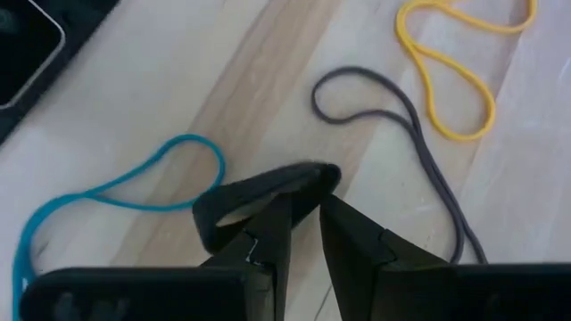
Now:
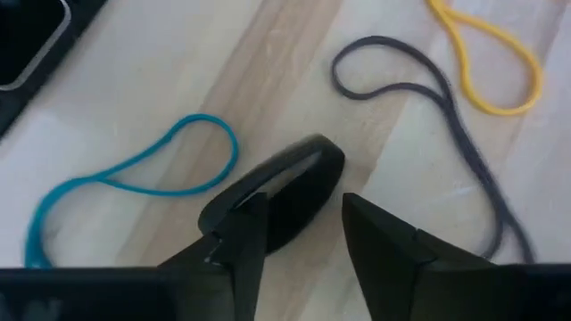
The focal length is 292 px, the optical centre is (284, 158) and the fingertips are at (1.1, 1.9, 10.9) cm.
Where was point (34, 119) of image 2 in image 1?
[25, 135]
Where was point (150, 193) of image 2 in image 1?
[139, 208]
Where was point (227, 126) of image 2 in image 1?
[214, 145]
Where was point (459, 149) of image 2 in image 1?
[424, 170]
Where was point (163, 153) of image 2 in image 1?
[153, 171]
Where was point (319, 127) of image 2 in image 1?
[300, 148]
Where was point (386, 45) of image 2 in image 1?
[362, 75]
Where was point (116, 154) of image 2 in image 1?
[106, 172]
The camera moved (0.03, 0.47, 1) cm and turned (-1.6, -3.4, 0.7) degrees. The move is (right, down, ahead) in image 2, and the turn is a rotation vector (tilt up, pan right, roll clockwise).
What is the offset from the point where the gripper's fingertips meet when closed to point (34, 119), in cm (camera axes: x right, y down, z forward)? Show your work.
Match in image 1: (25, 135)
Lens distortion: small
With the camera's turn undone = (25, 135) rotated by (1.6, 3.4, -0.7) degrees = (54, 131)
Shift in x = 54 - 34 = 20 px
Pixels from centre = 54 - 284 = -230 px
Depth = (focal length * move right - pixels from centre * move ahead) / shift = (292 * 0.03 - (-230) * 1) / 20 = (8.76 - (-230)) / 20 = 238.76 / 20 = 11.9 cm
Right of the camera = (x - centre x) * depth / focal length = (34 - 284) * 11.9 / 292 = -10.2 cm
Down from the camera = (y - centre y) * depth / focal length = (119 - 158) * 11.9 / 292 = -1.6 cm
From the fingertips = (right, down, depth) - fingertips = (-10.2, -1.6, 11.9) - (1.1, 1.9, 10.9) = (-11.3, -3.5, 1.0) cm
Between the fingers? no
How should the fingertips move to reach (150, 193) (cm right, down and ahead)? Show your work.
Match in image 1: (139, 208)
Lens distortion: small
With the camera's turn undone = (139, 208) rotated by (1.6, 3.4, -0.7) degrees = (161, 200)
Shift in x = 161 - 150 = 11 px
Pixels from centre = 161 - 284 = -123 px
Depth = (focal length * move right - pixels from centre * move ahead) / shift = (292 * 0.03 - (-123) * 1) / 11 = (8.76 - (-123)) / 11 = 131.76 / 11 = 12.0 cm
Right of the camera = (x - centre x) * depth / focal length = (150 - 284) * 12.0 / 292 = -5.5 cm
Down from the camera = (y - centre y) * depth / focal length = (193 - 158) * 12.0 / 292 = 1.4 cm
From the fingertips = (right, down, depth) - fingertips = (-5.5, 1.4, 12.0) - (1.1, 1.9, 10.9) = (-6.6, -0.5, 1.1) cm
Between the fingers? no
